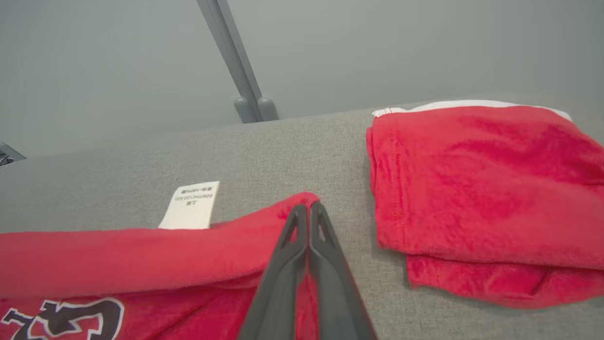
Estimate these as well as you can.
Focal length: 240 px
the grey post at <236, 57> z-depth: 54 cm
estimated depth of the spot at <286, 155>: 25 cm
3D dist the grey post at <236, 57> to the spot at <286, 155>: 39 cm
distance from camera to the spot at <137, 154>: 32 cm
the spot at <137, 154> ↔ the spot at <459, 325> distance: 37 cm
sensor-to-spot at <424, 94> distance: 52 cm
